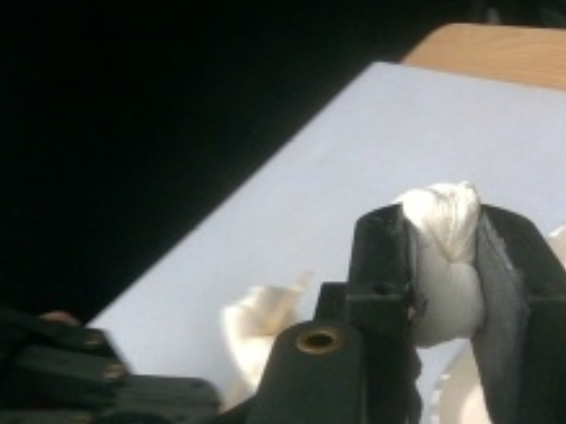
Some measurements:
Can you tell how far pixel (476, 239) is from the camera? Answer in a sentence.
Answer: The depth of pixel (476, 239) is 10.6 cm.
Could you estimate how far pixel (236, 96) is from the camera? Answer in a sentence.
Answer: The depth of pixel (236, 96) is 104.0 cm.
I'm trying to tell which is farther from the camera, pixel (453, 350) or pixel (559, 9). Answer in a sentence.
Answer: In this photo, of pixel (453, 350) and pixel (559, 9), the more distant one is pixel (559, 9).
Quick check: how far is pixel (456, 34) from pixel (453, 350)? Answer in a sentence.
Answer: Measured in 3D, the distance from pixel (456, 34) to pixel (453, 350) is 40.2 cm.
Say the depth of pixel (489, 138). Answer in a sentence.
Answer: Seen from the camera, pixel (489, 138) lies at a depth of 40.0 cm.
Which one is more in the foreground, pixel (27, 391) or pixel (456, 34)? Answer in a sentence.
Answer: Of pixel (27, 391) and pixel (456, 34), nearest the camera position is pixel (27, 391).
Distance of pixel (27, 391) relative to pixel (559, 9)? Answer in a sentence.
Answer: The segment joining pixel (559, 9) and pixel (27, 391) has a length of 148.6 cm.
